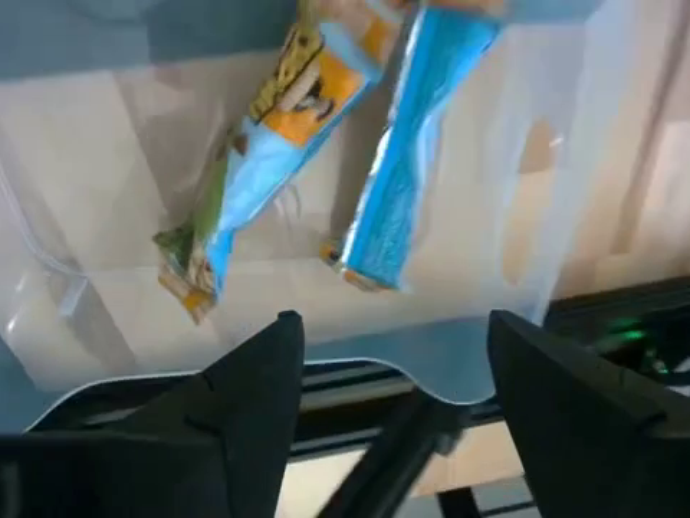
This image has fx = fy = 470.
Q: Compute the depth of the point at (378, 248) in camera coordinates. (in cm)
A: 18.8
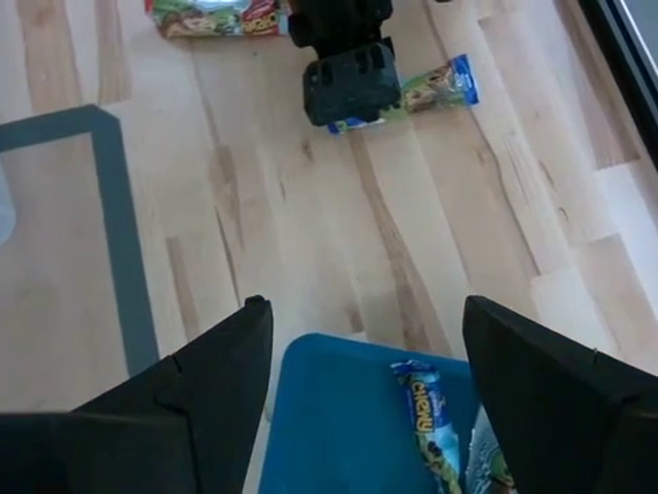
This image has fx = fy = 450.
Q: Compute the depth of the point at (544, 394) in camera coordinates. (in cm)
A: 7.3
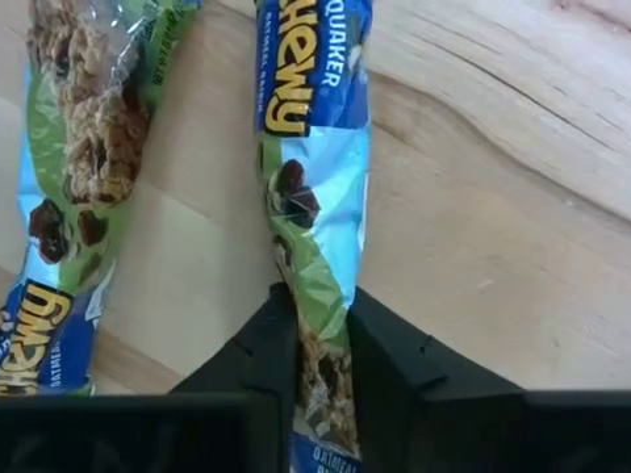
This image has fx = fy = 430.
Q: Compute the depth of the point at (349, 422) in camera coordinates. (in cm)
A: 8.9
